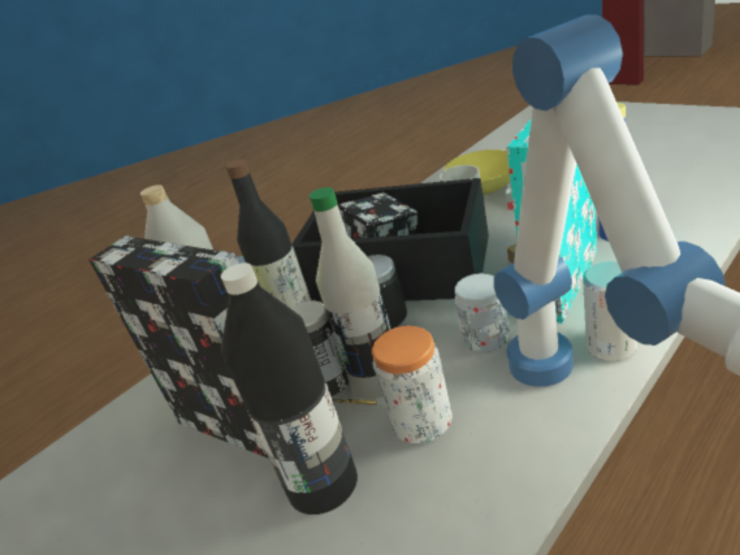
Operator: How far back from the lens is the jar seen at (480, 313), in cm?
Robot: 84.0 cm.
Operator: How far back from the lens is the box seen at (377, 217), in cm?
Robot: 103.9 cm.
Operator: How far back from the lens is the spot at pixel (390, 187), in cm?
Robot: 114.0 cm.
